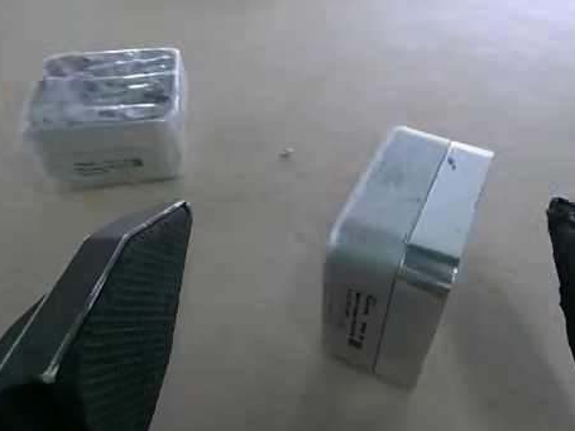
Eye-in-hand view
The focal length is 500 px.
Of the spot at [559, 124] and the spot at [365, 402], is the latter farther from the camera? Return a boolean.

false

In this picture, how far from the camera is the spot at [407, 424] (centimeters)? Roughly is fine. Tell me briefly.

Estimated at 10 cm.

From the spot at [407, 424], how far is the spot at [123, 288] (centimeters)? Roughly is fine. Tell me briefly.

I get 6 cm.

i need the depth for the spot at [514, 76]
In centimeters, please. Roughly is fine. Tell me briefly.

It's 19 cm away.

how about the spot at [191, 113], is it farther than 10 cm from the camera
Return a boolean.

true

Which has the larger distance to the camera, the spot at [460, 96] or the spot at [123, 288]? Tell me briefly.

The spot at [460, 96], by depth.

